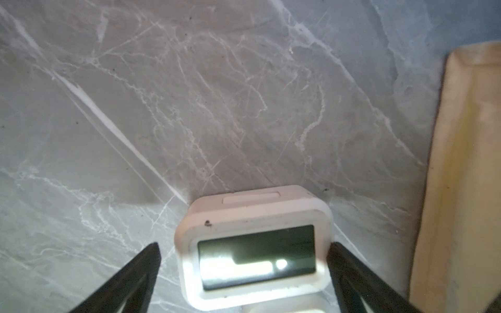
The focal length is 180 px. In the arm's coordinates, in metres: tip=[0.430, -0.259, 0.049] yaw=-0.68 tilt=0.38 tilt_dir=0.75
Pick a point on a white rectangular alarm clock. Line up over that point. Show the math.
White rectangular alarm clock: pixel (255, 257)
Where the gripper would land: (245, 250)
Gap right in the picture ~ 0.005 m
Gap up in the picture ~ -0.003 m
Picture right, in the arm's axes = (cos(yaw), sin(yaw)) = (cos(-0.68), sin(-0.68)) = (0.778, -0.629)
Picture up, in the arm's axes = (-sin(yaw), cos(yaw)) = (0.629, 0.778)
Move = gap right * picture right + gap up * picture up = 0.005 * (0.778, -0.629) + (-0.003) * (0.629, 0.778) = (0.002, -0.005) m
New position = tip + move = (0.430, -0.259) + (0.002, -0.005) = (0.432, -0.264) m
Length of the move = sqrt(0.002**2 + (-0.005)**2) = 0.005 m
Lined up before the move (within 0.02 m)? 0.005 < 0.02, so yes
